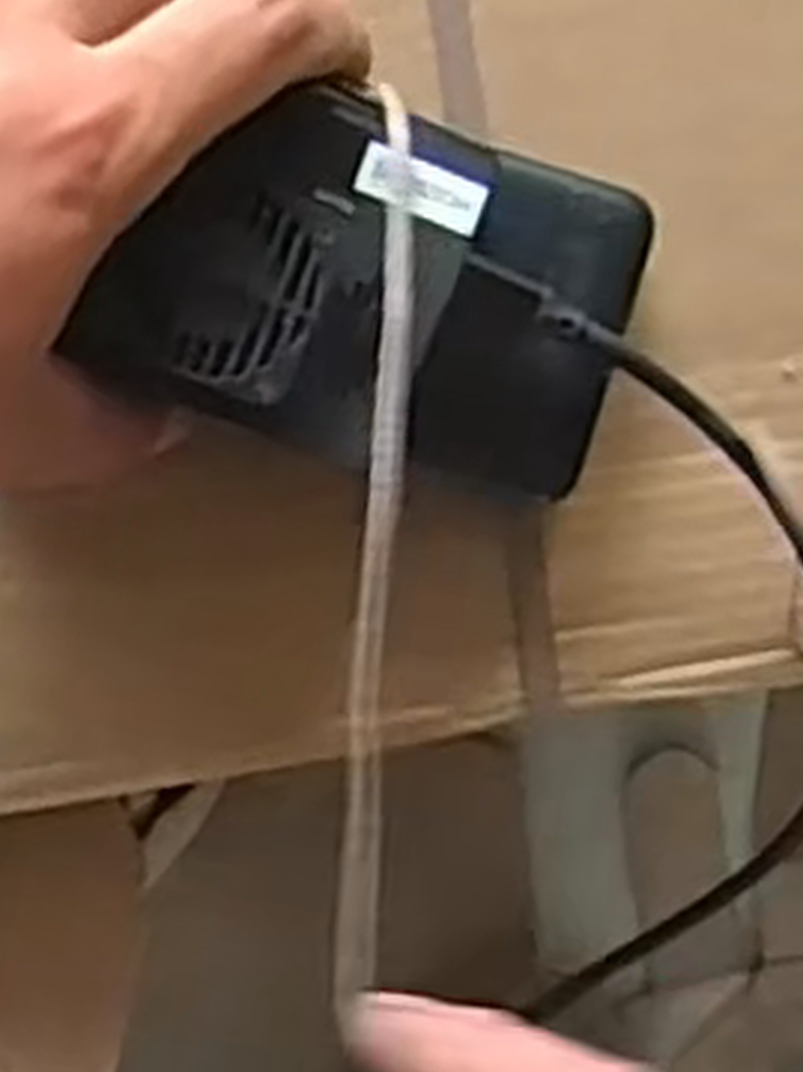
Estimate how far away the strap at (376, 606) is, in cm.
34.6
